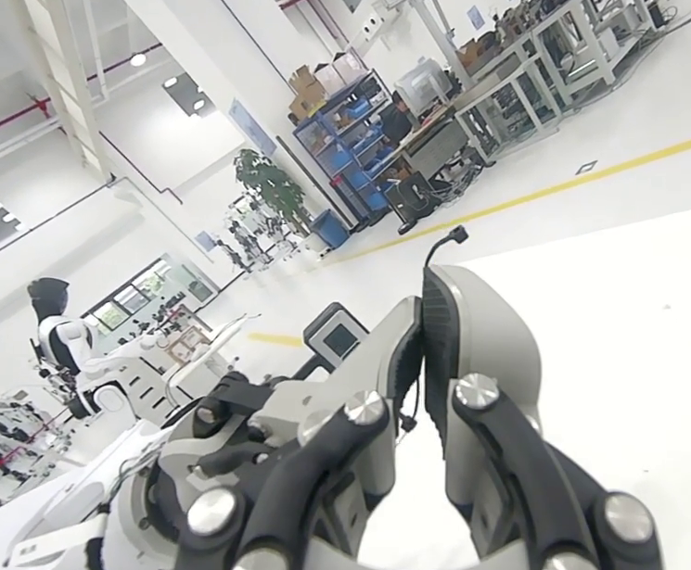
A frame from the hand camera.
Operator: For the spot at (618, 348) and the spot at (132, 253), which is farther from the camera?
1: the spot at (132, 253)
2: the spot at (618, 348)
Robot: 1
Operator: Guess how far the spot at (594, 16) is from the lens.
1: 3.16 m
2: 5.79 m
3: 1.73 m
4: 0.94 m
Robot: 1
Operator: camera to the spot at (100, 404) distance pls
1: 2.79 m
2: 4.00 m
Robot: 1
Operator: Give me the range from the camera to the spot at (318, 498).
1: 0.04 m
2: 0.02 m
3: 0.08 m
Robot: 3
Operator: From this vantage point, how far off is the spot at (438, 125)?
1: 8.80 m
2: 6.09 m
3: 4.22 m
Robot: 3
